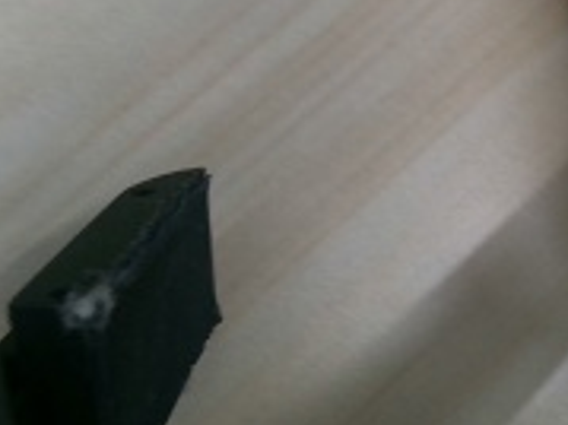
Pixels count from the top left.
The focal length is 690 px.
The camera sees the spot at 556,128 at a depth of 121 mm.
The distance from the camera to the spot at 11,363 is 69 mm.
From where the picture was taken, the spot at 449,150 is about 119 mm away.
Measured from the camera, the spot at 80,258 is 72 mm away.
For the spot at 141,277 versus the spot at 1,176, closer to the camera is the spot at 141,277.
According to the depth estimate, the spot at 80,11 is 118 mm from the camera.
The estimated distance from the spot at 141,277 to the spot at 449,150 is 66 mm.
